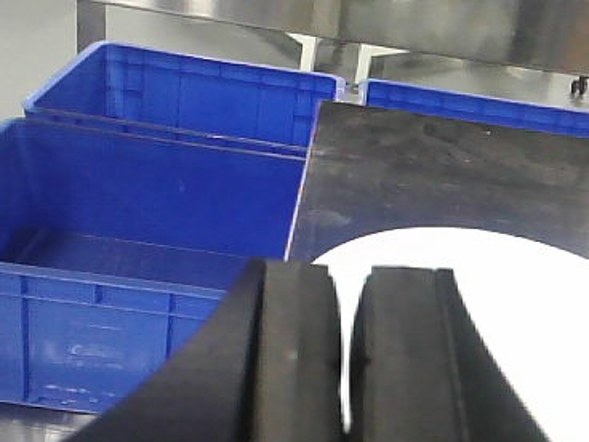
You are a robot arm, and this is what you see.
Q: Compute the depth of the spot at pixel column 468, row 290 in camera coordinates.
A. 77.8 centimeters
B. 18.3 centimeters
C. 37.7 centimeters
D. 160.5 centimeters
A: C.
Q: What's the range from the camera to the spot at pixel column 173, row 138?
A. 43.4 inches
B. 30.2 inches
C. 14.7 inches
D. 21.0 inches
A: A.
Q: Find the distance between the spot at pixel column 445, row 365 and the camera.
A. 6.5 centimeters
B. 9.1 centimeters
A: B.
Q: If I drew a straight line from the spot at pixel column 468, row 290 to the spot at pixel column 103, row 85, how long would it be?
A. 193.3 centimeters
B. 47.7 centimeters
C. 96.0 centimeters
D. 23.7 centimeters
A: C.
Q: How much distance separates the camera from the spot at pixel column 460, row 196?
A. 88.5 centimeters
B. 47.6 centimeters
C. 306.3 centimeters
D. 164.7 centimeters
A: B.
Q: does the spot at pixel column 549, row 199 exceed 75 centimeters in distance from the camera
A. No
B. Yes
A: A.
